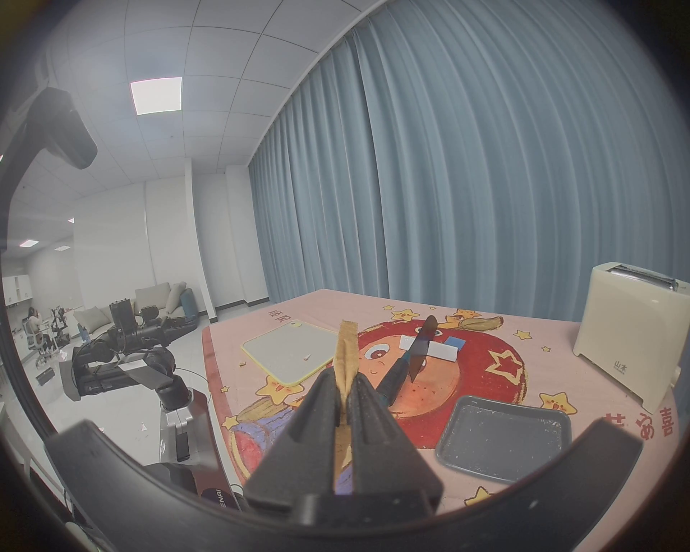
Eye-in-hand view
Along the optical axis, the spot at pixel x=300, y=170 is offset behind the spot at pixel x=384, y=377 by 159.6 centimetres.
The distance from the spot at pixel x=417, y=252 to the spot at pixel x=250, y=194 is 364.4 centimetres.
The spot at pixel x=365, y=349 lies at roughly 38.1 centimetres from the camera.
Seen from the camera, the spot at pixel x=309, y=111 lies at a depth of 147.7 centimetres.
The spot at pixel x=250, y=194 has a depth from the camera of 338.1 centimetres.
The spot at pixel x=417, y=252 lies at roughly 102.4 centimetres from the camera.
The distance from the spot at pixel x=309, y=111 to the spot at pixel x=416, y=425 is 228.7 centimetres.
